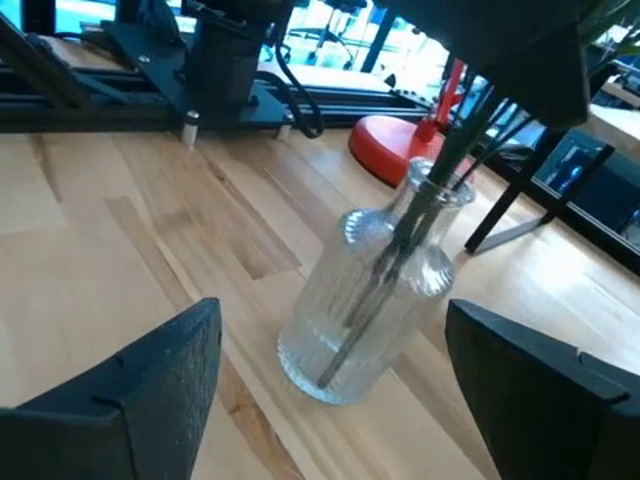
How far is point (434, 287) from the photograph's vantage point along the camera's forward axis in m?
0.18

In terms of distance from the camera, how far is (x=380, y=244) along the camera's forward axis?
0.18 m

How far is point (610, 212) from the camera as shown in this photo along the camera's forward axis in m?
2.39

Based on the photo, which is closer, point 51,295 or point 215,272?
point 51,295

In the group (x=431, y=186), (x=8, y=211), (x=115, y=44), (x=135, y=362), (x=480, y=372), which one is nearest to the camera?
(x=135, y=362)

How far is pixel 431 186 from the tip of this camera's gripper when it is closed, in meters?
0.08

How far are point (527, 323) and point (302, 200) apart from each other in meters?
0.21

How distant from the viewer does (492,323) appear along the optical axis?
9.2 centimetres

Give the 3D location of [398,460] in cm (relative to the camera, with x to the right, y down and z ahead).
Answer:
(3.8, 10.9, 21.5)

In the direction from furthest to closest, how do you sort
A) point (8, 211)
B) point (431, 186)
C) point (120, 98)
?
point (120, 98) → point (8, 211) → point (431, 186)

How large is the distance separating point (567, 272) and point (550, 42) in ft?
1.26

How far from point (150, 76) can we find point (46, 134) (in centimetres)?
11.6

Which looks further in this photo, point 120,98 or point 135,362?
point 120,98

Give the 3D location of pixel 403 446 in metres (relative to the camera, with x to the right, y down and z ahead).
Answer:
(0.042, 0.105, 0.223)

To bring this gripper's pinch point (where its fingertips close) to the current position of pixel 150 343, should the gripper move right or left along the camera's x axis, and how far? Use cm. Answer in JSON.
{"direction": "left", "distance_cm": 3.6}

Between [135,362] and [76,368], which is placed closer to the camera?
[135,362]

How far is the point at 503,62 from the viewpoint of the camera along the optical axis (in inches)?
5.31

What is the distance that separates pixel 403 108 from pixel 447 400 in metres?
0.47

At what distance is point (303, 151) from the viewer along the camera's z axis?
1.465ft

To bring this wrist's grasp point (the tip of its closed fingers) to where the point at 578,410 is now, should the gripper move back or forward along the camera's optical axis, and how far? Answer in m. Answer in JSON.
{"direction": "back", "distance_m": 0.044}

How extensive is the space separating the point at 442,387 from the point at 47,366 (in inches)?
8.36

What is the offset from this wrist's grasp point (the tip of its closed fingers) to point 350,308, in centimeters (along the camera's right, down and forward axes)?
(0.8, 1.2, 8.2)

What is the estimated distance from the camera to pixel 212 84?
0.39 metres

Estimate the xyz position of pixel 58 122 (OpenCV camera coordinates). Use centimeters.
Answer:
(-19.7, -8.9, 31.4)

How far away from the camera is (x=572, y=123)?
14.5 centimetres

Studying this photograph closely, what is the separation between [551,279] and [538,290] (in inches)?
1.49

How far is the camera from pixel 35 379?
0.583 ft
